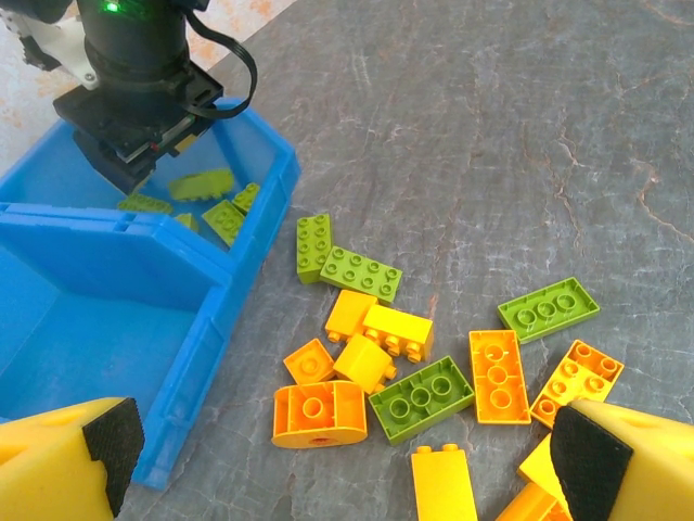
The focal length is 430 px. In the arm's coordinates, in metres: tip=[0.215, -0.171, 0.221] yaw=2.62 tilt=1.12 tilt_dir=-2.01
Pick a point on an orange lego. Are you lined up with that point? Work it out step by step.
Orange lego: pixel (495, 355)
Spot straight below the gripper: below the image
Error right in the image: about 0.070 m
Error up in the image: about 0.101 m
Image right, in the arm's axes = (cos(yaw), sin(yaw)) = (cos(2.62), sin(2.62)) = (-0.867, 0.498)
Image up, in the arm's axes = (-sin(yaw), cos(yaw)) = (-0.498, -0.867)
Move = error right * image right + error up * image up = 0.070 * (-0.867, 0.498) + 0.101 * (-0.498, -0.867) = (-0.111, -0.053) m
Target = tip + move = (0.215, -0.171) + (-0.111, -0.053) = (0.104, -0.224) m
Distance to move = sqrt((-0.111)^2 + (-0.053)^2) = 0.123 m
Lined up (within 0.02 m)? 0.123 >= 0.02, so no
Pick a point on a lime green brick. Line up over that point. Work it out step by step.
Lime green brick: pixel (315, 230)
Spot straight below the gripper: below the image
Error right in the image: about -0.063 m
Error up in the image: about 0.234 m
Image right, in the arm's axes = (cos(yaw), sin(yaw)) = (cos(2.62), sin(2.62)) = (-0.867, 0.498)
Image up, in the arm's axes = (-sin(yaw), cos(yaw)) = (-0.498, -0.867)
Move = error right * image right + error up * image up = -0.063 * (-0.867, 0.498) + 0.234 * (-0.498, -0.867) = (-0.062, -0.234) m
Target = tip + move = (0.215, -0.171) + (-0.062, -0.234) = (0.153, -0.405) m
Distance to move = sqrt((-0.062)^2 + (-0.234)^2) = 0.242 m
Already lined up (within 0.02 m)? 0.242 >= 0.02, so no
